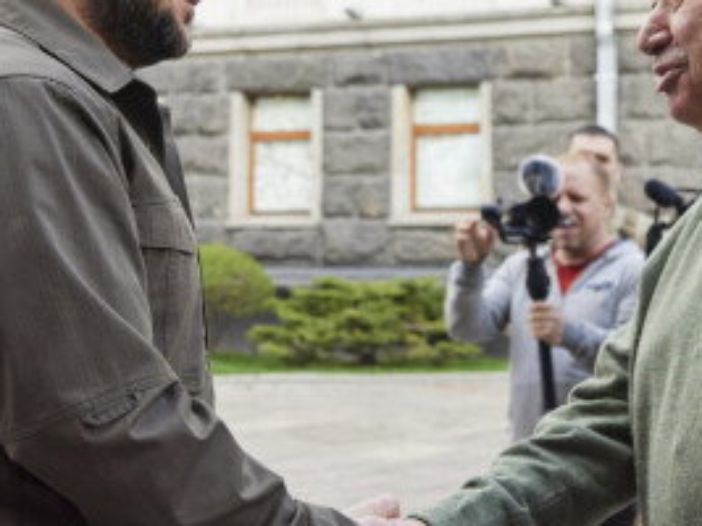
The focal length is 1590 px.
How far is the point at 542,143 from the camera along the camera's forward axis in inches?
772

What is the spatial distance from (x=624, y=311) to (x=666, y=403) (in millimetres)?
3174

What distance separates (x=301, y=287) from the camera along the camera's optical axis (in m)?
19.5

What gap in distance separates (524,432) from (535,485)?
2.99m

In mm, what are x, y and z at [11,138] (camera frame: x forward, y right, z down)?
(1939, -410, -150)

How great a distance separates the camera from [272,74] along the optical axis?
2112cm

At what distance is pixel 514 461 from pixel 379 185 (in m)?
17.8

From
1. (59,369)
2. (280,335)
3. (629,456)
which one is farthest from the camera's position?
(280,335)

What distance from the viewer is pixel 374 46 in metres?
20.6

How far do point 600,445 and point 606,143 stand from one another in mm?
3233

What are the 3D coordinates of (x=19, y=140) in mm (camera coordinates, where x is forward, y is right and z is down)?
(1938, -400, -147)

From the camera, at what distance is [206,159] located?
70.2ft

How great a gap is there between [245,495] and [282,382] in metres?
15.1

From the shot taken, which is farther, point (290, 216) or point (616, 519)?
point (290, 216)

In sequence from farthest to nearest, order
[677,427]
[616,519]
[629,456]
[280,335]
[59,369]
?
[280,335], [616,519], [629,456], [677,427], [59,369]

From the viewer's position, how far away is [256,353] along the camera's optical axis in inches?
803

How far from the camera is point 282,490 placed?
2025mm

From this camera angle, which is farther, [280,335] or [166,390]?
[280,335]

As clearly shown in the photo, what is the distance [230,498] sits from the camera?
1.96 m

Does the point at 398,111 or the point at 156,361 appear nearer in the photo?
the point at 156,361

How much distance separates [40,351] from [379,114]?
18.8 m

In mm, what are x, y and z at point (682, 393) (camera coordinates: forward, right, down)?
(2245, 471, 185)

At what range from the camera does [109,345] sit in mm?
1906
